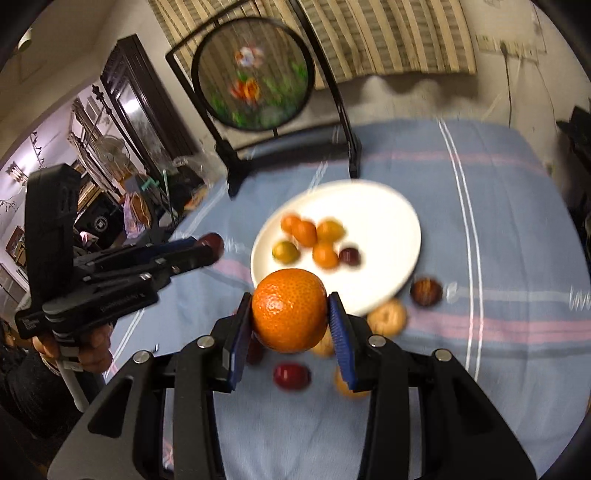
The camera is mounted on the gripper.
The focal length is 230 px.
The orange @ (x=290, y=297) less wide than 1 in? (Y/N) N.
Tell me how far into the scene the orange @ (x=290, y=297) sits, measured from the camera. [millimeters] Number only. 104
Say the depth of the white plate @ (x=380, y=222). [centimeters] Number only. 33.2
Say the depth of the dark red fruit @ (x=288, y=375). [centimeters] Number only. 21.7
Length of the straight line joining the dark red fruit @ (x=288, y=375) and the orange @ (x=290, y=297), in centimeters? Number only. 16.6
